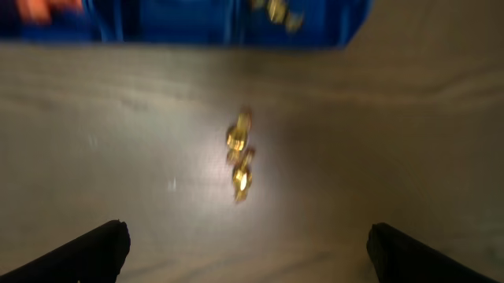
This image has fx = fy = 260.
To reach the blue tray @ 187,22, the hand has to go left.
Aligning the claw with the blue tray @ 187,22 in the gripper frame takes 2.4in to the left and 2.4in up.
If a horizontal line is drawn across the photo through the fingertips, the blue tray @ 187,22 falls above it.
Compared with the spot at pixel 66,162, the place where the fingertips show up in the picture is lower.
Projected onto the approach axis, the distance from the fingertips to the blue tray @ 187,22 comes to 7.3in.
